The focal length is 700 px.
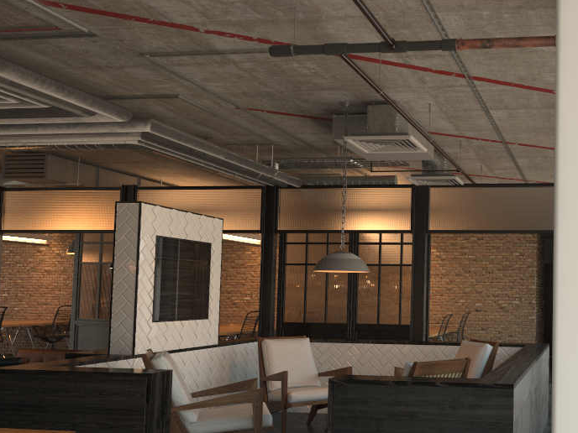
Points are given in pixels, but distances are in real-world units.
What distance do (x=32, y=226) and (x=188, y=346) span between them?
4517mm

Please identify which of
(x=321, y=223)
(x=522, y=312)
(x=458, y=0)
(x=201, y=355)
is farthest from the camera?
(x=522, y=312)

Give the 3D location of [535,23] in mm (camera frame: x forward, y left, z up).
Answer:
(4275, -1526, 1246)

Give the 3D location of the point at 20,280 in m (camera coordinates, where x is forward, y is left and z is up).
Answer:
(16.85, 5.37, -1.39)

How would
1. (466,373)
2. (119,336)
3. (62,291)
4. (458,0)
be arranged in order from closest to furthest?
(458,0), (466,373), (119,336), (62,291)

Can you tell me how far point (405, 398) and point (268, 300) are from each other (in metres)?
5.15

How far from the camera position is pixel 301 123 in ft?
24.7

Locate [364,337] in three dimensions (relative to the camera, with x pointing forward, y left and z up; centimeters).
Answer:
(980, -102, -169)

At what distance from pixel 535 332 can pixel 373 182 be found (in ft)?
16.5

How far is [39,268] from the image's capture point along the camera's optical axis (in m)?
16.7

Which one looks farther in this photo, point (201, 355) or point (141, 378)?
point (201, 355)

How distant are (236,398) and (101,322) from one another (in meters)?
6.40

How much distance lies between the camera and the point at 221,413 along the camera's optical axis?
5.69 m

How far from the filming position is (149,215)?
6.62 meters

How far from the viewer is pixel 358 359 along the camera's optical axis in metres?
7.94

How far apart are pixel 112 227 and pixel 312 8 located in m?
6.44

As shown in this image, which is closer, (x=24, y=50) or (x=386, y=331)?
(x=24, y=50)

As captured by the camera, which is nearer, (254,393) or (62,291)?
(254,393)

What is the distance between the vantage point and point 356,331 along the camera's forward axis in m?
9.86

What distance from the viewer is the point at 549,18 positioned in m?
4.17

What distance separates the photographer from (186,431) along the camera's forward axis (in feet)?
17.9

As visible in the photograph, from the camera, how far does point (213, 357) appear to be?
7503 millimetres

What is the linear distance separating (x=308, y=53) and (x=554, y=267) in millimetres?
3617
